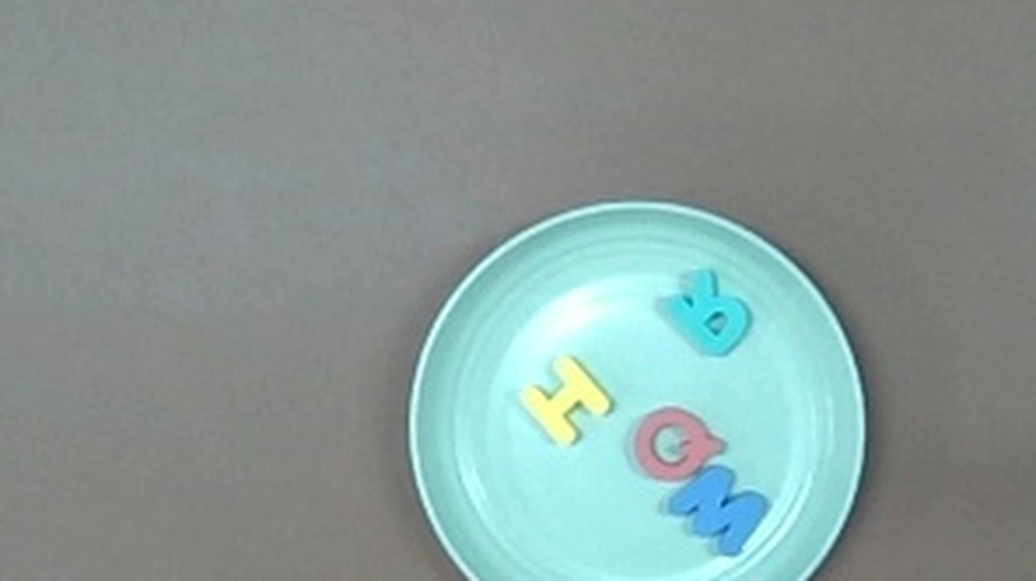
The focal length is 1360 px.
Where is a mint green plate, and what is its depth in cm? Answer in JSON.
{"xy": [565, 537], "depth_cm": 62.4}
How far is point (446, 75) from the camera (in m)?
0.600
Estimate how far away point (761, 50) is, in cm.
59.5
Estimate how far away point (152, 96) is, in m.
0.605
